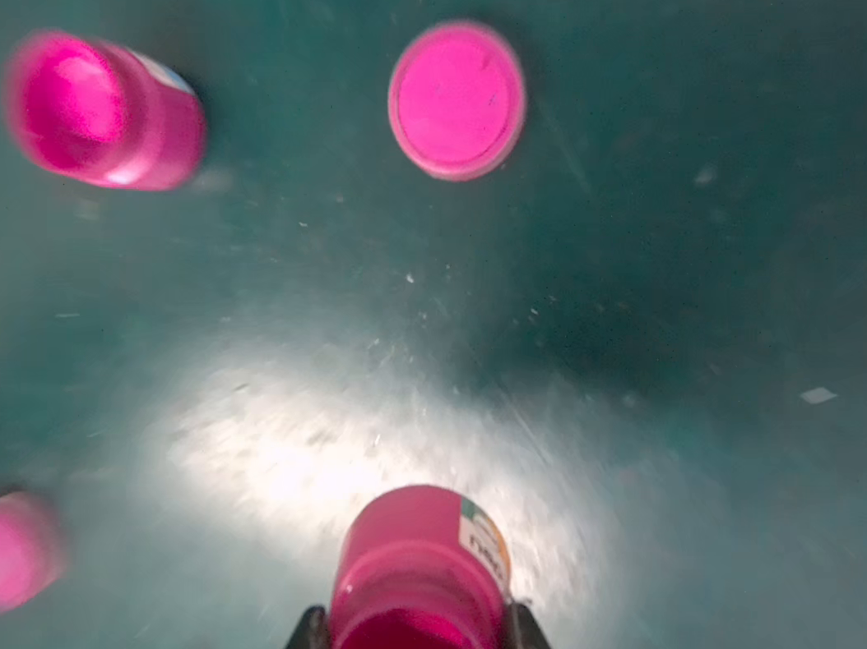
Question: If a scanner swept across the photo starting from its right edge, which would it reach first, the pink lid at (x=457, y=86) or the paint jar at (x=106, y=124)?
Answer: The pink lid

Question: If the image were flipped top to bottom before planning, on which side, right or left, would the paint jar appear?
Answer: Left

